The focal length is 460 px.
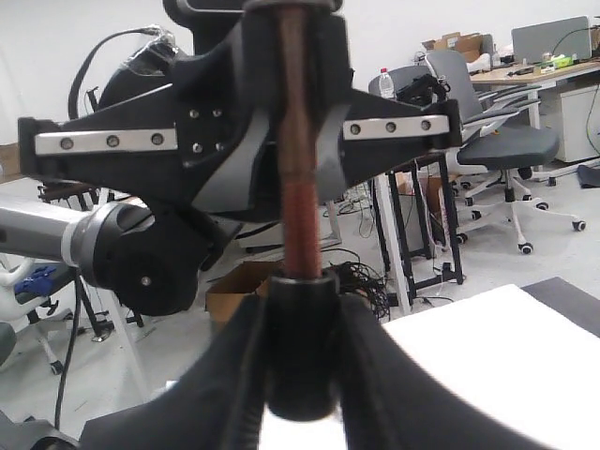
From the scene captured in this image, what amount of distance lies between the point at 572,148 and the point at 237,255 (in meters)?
2.497

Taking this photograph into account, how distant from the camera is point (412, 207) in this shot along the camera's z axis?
248.7cm

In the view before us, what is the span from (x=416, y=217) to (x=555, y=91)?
162.5 centimetres

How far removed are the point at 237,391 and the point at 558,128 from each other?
147.76 inches

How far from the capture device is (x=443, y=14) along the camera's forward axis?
4.166m

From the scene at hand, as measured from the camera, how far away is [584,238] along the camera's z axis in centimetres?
236.1

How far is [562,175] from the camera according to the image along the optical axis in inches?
128.83

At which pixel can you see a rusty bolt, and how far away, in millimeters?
[294, 168], 107 millimeters

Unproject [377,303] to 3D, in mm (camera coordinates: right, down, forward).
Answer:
(348, 455, 2087)

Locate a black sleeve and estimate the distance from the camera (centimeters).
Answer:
(301, 366), 10.5 centimeters

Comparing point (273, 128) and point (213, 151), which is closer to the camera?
point (273, 128)

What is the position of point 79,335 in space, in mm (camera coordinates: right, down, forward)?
(-1261, 754, 2643)

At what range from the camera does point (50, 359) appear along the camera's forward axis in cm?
231.7

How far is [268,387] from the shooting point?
108 millimetres

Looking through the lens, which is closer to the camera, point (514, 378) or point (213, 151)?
point (213, 151)

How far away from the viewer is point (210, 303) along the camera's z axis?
2151mm

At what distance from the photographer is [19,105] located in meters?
3.535

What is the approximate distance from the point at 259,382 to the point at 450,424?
45 mm

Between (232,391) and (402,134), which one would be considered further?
(402,134)
